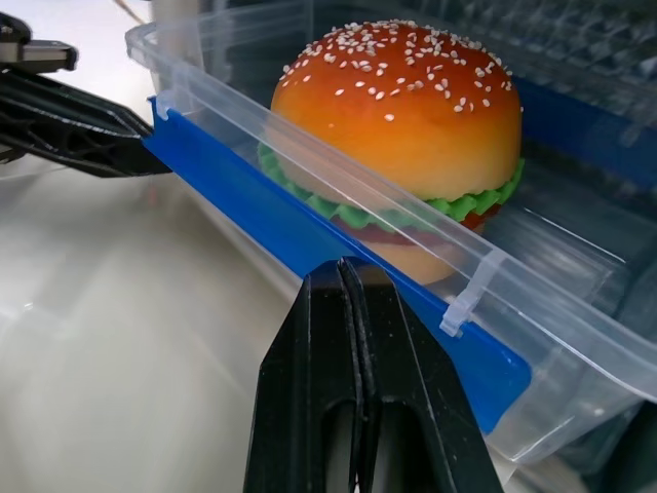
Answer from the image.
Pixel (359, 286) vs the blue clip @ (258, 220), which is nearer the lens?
I'd say pixel (359, 286).
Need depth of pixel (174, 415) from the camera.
Around 15.3 cm.
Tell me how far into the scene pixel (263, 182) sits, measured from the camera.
Approximately 13.1 cm.
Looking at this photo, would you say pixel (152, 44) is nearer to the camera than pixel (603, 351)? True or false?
false
